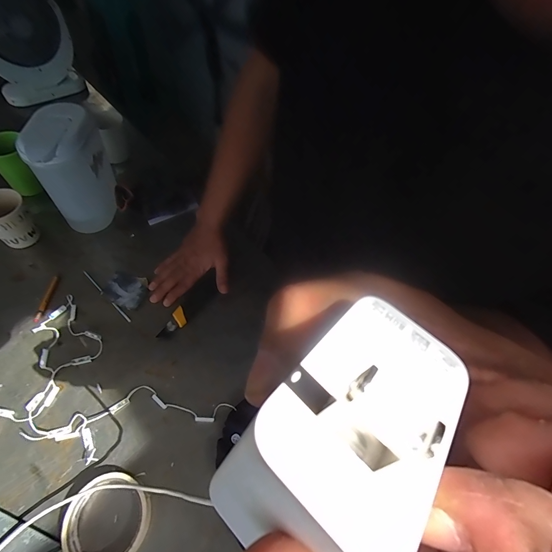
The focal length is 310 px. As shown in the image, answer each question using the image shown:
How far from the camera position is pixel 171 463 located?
0.40 metres

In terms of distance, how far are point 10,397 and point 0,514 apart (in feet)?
0.46

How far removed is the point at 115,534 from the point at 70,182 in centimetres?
49.7

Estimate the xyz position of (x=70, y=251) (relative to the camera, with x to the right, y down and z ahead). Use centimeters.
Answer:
(-39.4, -4.7, 56.2)

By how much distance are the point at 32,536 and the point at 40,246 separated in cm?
45.9

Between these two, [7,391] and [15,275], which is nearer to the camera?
[7,391]

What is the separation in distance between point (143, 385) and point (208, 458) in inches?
5.41

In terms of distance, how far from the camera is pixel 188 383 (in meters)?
0.46

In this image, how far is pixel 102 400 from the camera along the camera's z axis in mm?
433

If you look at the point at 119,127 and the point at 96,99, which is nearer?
the point at 119,127

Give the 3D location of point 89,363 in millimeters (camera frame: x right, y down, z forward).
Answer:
(-285, 132, 454)

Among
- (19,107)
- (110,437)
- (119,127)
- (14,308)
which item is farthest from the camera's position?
(19,107)

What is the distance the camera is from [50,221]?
0.61 metres

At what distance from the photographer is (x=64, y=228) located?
609 millimetres

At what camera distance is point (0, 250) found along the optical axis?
21.42 inches

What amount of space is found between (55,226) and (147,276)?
255 mm

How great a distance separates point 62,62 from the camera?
0.83 m

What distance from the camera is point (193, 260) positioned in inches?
20.92

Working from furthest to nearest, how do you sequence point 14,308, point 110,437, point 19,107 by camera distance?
point 19,107, point 14,308, point 110,437

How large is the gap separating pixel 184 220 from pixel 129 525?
48.8 cm

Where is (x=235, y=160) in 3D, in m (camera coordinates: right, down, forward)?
(-0.062, -0.172, 0.447)

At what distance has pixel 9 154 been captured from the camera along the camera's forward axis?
54.1 cm

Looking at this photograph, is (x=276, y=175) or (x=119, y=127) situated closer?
(x=276, y=175)
